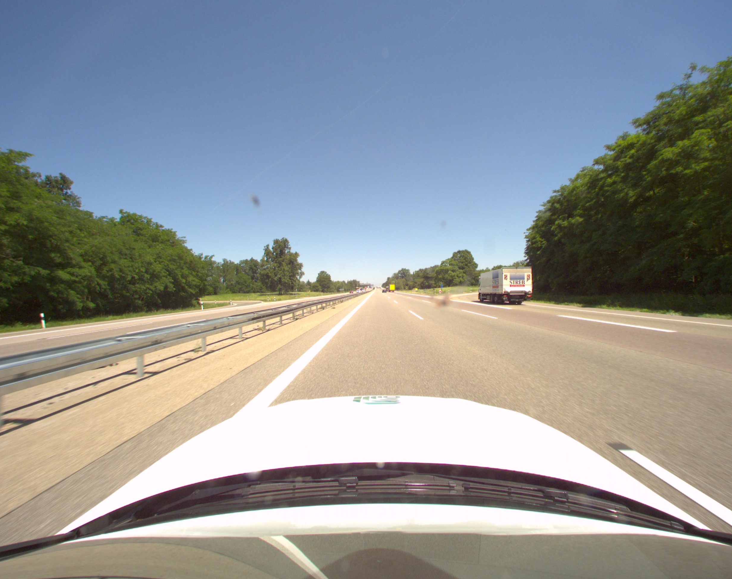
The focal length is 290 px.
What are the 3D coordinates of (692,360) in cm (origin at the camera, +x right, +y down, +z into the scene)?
(670, 143, 580)

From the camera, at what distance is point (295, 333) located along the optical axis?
10576 mm

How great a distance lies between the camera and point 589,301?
24.6 meters

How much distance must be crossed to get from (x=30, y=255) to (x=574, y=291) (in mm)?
55054

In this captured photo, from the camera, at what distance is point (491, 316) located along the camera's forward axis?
15453 mm

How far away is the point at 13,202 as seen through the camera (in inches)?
866

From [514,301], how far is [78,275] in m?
44.3

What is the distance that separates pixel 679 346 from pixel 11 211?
128 feet

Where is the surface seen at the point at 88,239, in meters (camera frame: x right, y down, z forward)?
(-27.67, -4.94, 29.54)

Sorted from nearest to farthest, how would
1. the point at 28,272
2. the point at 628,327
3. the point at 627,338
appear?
the point at 627,338 < the point at 628,327 < the point at 28,272

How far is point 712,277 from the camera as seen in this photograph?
17.7 metres

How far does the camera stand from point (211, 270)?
6722 cm

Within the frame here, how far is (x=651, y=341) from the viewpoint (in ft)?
26.0

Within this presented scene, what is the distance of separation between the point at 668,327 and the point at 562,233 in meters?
27.2

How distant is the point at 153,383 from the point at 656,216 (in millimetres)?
30723

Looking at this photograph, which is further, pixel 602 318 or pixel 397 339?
pixel 602 318

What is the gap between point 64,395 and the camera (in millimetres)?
4654

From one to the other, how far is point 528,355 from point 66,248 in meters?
37.0

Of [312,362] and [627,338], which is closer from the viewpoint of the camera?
[312,362]

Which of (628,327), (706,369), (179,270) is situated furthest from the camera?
(179,270)

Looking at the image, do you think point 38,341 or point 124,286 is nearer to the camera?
point 38,341

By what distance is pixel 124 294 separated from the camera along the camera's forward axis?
37368 millimetres

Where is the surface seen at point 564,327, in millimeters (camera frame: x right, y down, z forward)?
(7582, 1441, 10922)
